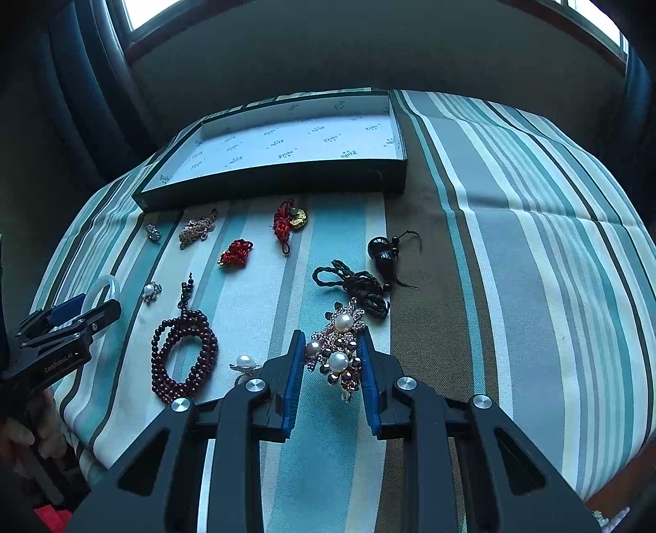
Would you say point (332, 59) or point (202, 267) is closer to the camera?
point (202, 267)

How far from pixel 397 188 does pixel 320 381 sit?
0.555 ft

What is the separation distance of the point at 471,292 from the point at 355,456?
0.125 m

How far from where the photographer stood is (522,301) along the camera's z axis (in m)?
0.139

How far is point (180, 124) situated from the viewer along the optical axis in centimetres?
73.0

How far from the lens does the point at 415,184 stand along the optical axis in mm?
214

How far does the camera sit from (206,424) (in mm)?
62

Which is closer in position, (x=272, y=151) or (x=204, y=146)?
(x=272, y=151)

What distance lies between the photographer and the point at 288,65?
1.865 ft

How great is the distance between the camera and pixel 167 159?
0.294 meters

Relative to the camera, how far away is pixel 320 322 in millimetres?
157

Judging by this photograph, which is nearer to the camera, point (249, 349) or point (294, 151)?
point (249, 349)

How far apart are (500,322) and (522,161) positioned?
240mm

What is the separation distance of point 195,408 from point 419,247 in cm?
16.8

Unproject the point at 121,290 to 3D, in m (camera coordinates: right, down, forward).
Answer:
(-0.227, 0.017, 0.201)

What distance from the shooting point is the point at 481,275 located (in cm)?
15.5

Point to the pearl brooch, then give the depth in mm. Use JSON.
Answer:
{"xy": [338, 354], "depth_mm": 111}

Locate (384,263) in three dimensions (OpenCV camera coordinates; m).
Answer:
(0.035, -0.007, 0.161)
